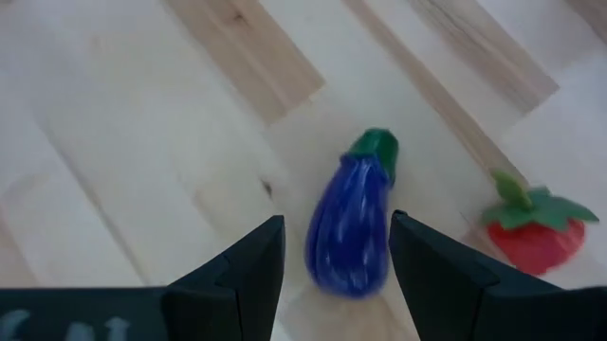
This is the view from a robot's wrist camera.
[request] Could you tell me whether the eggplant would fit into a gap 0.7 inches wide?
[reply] no
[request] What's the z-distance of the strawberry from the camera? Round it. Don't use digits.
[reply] five inches
